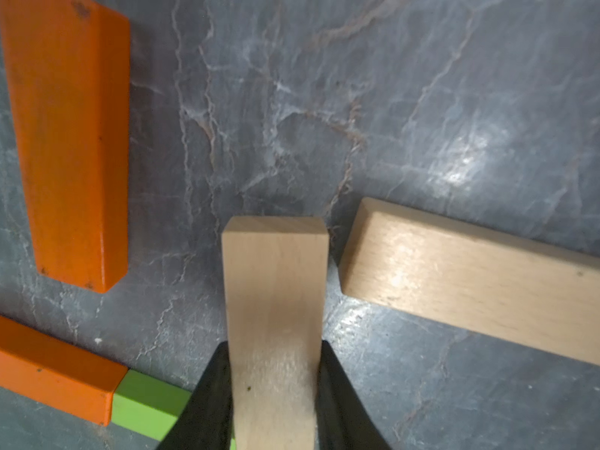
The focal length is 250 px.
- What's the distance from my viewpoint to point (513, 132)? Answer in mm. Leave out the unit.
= 88
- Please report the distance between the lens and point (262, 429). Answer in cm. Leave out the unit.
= 8.9
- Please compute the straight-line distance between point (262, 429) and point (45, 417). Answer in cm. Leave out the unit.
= 18.1
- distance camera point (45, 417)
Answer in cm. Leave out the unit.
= 15.7
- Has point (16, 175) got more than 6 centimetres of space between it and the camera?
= yep
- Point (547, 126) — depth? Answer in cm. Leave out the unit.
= 8.7
